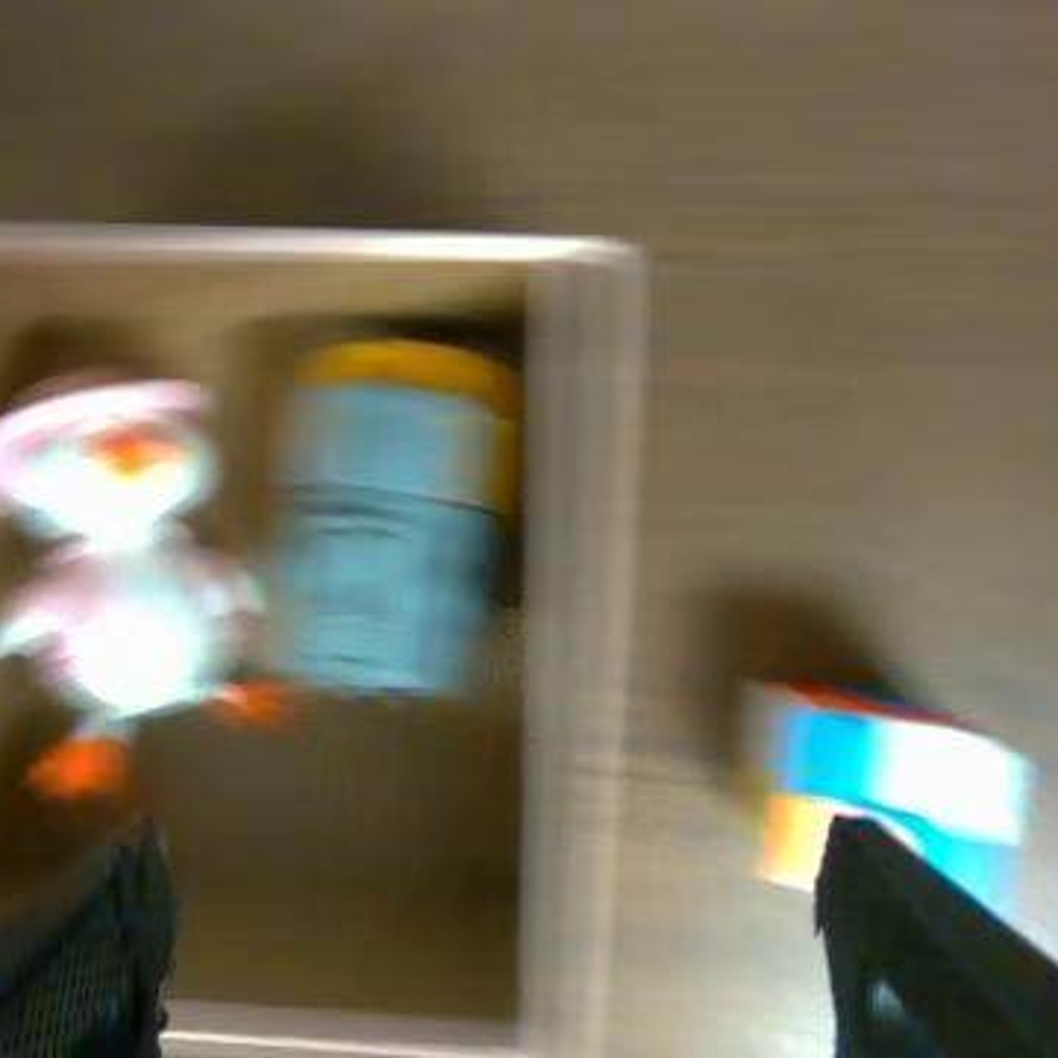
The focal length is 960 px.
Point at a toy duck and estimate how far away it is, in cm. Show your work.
Location: (92, 465)
Opposite edges: (53, 383), (144, 715)
Size in pixels = √((144 − 53)² + (715 − 383)²) = 344 px
Actual size ≈ 9.9 cm
Distance = focal length × actual size ÷ size in pixels = 960 × 9.9 ÷ 344 = 27.6 cm
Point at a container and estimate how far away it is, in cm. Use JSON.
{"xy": [386, 833], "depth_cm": 31.4}
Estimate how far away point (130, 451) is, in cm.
27.2
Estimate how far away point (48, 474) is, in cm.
27.0
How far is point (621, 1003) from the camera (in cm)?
31.0
